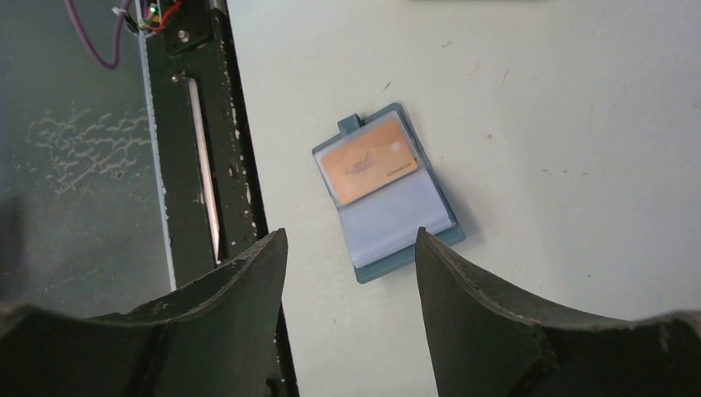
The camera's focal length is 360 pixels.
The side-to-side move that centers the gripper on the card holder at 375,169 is 2.4cm right.
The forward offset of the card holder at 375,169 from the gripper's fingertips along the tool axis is 16.3cm.
